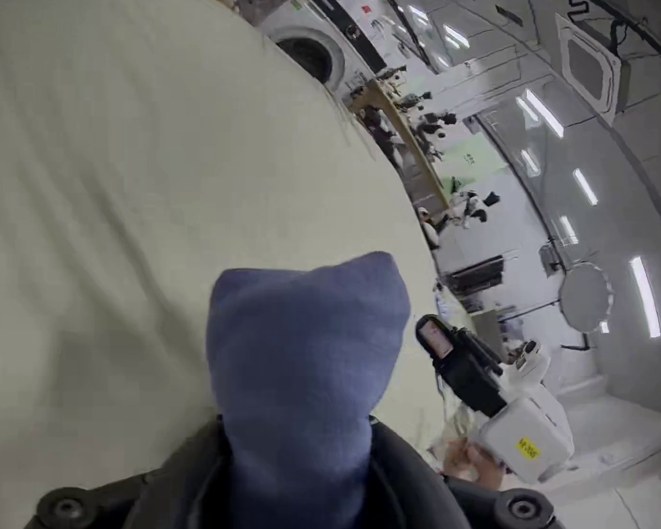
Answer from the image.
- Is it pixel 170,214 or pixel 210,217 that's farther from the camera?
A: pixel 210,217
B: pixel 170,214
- A: pixel 210,217
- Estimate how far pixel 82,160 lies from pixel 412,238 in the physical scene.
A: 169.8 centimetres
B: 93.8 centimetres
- B: 93.8 centimetres
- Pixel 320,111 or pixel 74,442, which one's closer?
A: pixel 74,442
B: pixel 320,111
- A: pixel 74,442
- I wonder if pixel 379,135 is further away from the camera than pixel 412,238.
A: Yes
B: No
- A: Yes
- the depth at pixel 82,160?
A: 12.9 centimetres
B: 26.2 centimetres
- A: 12.9 centimetres
